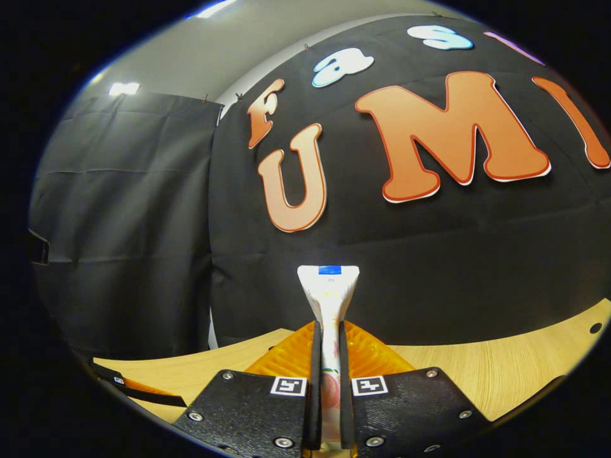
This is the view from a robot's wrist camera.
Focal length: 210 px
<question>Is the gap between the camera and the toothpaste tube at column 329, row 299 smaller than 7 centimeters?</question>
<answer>No.</answer>
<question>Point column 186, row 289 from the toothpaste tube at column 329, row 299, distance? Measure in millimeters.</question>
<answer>759</answer>
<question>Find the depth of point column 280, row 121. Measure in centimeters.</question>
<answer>63.9</answer>
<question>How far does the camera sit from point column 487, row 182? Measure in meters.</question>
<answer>0.234</answer>
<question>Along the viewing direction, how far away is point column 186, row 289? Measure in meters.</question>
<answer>0.678</answer>
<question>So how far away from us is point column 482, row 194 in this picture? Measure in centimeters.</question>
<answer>24.4</answer>
